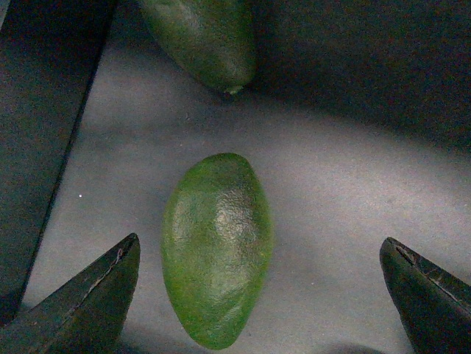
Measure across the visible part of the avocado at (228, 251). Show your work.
Physical size ≈ 5.2 cm
Edges: (160, 251), (271, 251)
Size in the image = 271 − 160 = 111 px
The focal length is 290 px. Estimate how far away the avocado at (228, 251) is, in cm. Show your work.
Distance = focal length × physical size / size in the image = 290 × 5.2 / 111 = 13.6 cm
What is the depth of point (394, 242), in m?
0.094
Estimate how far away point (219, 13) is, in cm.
14.2
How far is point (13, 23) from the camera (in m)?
0.145
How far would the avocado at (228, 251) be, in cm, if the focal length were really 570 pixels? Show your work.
Distance = focal length × physical size / size in the image = 570 × 5.2 / 111 = 26.7 cm
